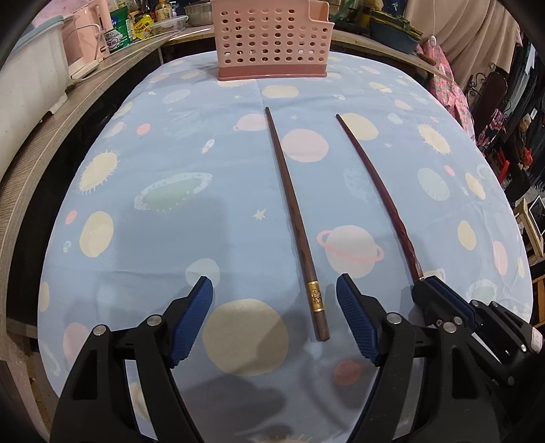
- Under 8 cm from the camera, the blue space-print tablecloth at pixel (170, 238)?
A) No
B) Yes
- A
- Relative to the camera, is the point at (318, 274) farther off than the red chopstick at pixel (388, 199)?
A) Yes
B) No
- B
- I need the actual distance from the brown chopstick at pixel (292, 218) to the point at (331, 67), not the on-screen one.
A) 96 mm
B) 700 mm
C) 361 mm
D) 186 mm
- C
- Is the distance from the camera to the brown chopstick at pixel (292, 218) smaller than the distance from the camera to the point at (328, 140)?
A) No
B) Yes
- B
